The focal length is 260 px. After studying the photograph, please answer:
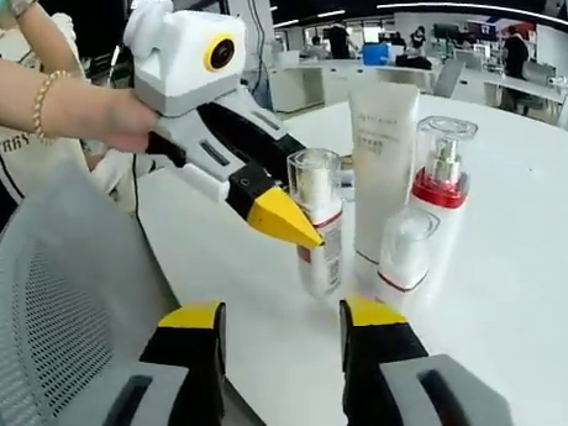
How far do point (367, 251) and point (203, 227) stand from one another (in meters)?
0.243

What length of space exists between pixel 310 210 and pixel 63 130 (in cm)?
24.0

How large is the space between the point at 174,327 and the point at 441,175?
0.164 metres

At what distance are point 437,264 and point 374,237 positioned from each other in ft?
0.203

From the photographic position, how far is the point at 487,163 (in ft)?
1.331

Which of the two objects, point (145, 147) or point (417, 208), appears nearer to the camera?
point (417, 208)

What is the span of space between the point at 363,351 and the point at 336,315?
0.162 meters

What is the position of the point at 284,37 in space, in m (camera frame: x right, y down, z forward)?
(0.018, -3.788, 4.750)

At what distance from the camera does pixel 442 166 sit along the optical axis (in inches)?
5.51

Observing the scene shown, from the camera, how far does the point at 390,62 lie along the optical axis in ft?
7.744

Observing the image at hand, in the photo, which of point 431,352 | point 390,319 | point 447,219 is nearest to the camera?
point 390,319

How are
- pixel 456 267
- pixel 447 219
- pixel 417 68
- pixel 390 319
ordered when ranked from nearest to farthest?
pixel 390 319 → pixel 447 219 → pixel 456 267 → pixel 417 68

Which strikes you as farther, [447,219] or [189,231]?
[189,231]

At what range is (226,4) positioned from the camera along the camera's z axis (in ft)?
2.264

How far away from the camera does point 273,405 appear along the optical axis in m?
0.161

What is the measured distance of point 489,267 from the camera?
223mm

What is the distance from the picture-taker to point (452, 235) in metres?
0.154

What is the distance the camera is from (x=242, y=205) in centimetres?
16.1

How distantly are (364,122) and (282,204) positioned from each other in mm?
88

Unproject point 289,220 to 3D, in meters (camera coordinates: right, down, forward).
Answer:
(0.003, 0.004, 0.158)

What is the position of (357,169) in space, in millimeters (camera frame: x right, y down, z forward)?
(59, -34, 202)

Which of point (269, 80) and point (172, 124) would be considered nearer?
point (172, 124)

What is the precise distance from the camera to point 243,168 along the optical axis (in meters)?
0.161
